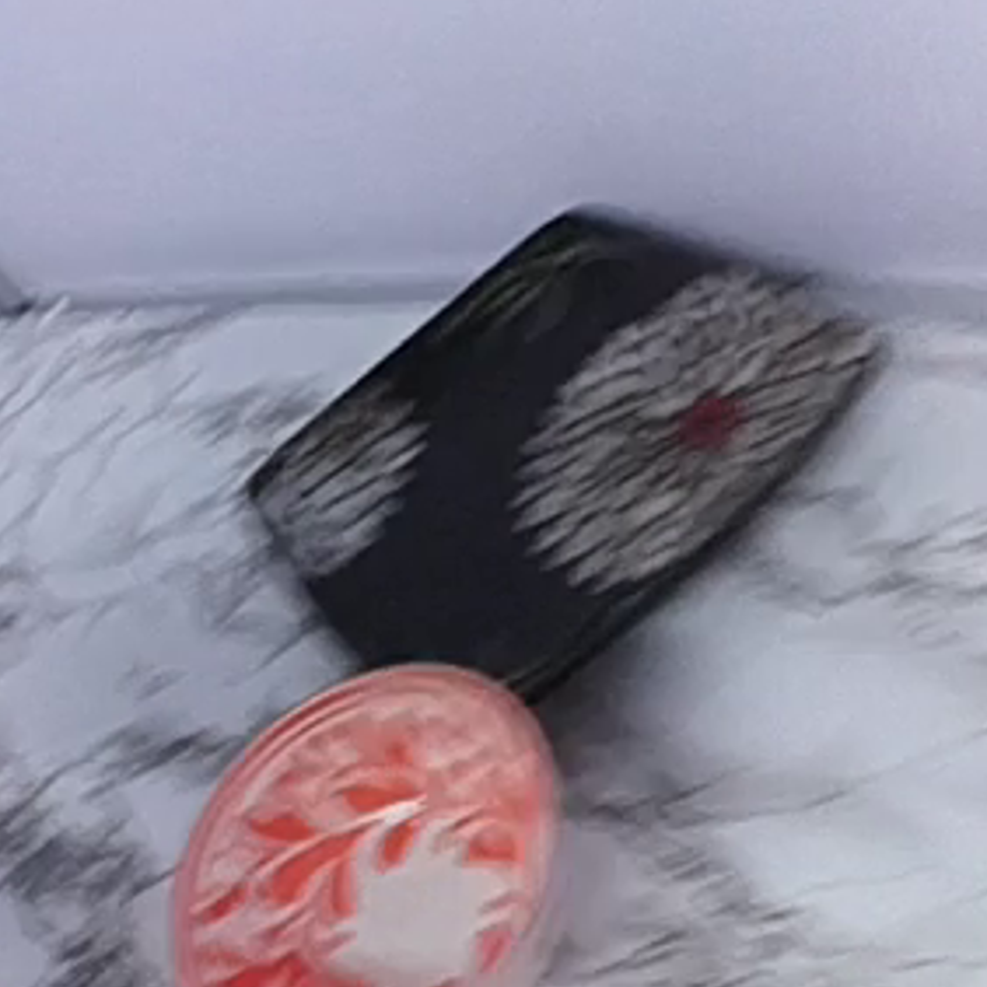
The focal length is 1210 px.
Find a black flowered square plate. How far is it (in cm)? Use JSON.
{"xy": [512, 488], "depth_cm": 43.2}
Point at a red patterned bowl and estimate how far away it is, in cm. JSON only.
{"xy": [365, 901], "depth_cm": 34.2}
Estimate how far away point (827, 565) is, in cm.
35.6
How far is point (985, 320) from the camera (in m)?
0.38
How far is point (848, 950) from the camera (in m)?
0.28
